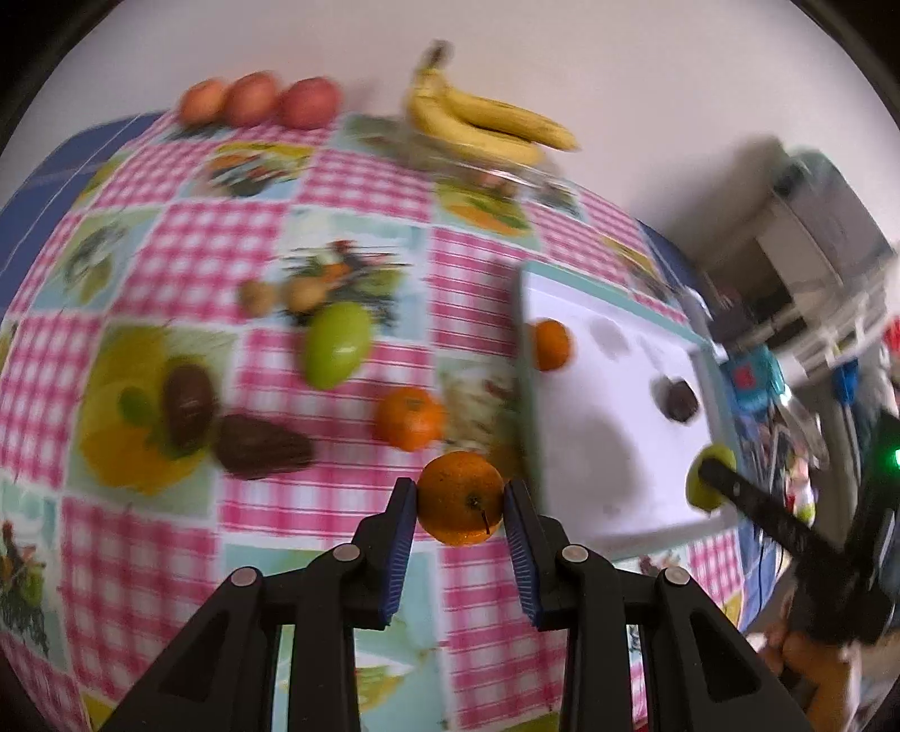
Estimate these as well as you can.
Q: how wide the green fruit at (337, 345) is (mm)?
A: 54 millimeters
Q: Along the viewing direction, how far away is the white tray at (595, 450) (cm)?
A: 24.8 centimeters
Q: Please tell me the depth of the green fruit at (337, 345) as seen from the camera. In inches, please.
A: 6.9 inches
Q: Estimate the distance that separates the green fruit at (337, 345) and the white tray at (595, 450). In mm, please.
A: 198 millimeters
